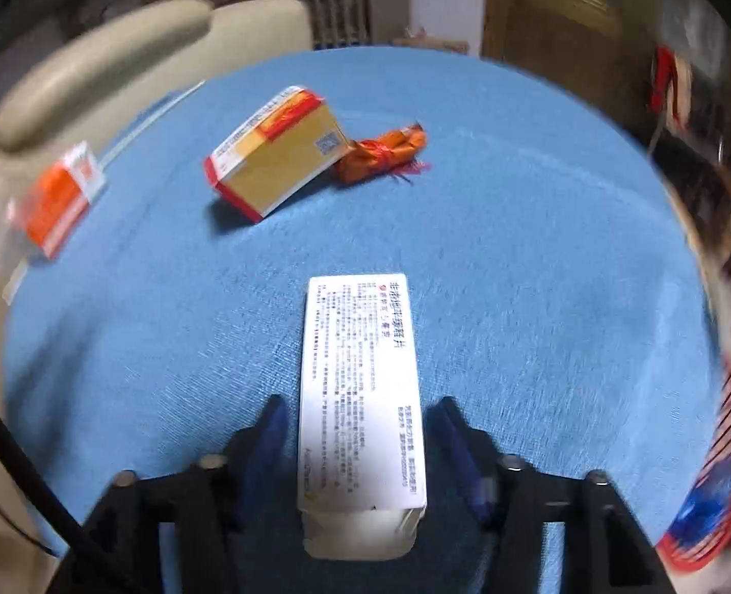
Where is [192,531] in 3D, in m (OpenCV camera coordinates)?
(-0.038, 0.050, 0.046)

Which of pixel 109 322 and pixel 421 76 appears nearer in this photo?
pixel 109 322

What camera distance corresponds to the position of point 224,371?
0.139 meters

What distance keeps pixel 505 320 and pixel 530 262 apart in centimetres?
4.5

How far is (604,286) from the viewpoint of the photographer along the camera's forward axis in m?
0.150

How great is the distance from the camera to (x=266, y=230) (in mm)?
190

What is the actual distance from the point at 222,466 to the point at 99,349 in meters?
0.161

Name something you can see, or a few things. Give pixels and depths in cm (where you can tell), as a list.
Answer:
- wrapper (383, 155): 19.8 cm
- red basket (710, 508)
- carton (59, 202)
- white printed box (361, 397): 12.1 cm

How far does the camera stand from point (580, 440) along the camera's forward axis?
0.106 meters

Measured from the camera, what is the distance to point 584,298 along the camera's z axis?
0.481 feet

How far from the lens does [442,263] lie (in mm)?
165

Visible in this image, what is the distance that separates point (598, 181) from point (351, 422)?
0.279 meters

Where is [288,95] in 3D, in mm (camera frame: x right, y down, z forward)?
(-47, -126, 162)

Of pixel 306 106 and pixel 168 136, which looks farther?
pixel 168 136

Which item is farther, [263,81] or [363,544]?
[263,81]

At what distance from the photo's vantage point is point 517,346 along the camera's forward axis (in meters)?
0.135

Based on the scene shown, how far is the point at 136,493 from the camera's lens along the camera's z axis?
53 millimetres

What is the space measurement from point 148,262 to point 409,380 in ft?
0.647
